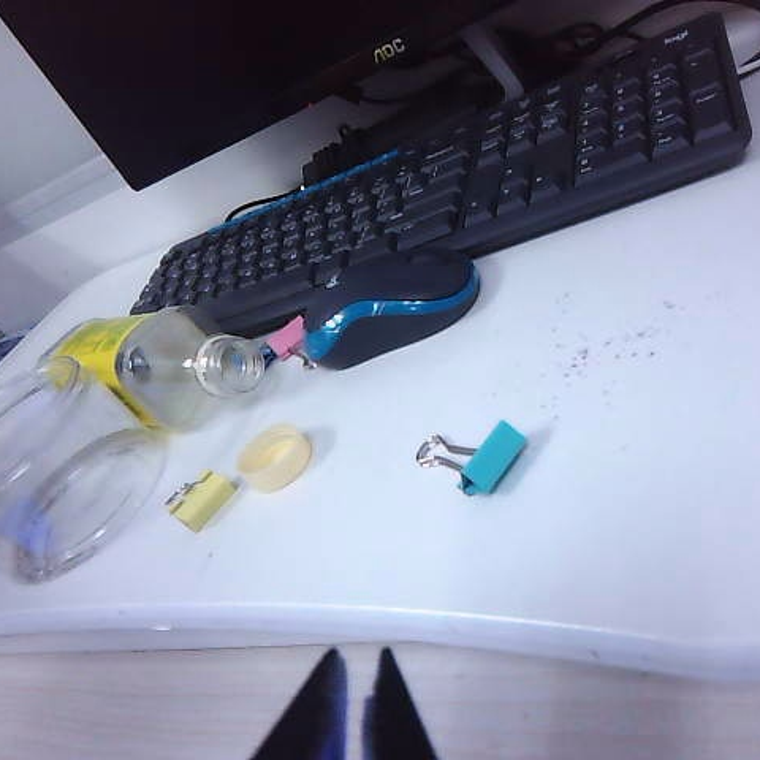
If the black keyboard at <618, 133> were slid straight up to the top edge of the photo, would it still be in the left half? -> no
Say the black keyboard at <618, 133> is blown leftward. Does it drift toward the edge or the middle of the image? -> the middle
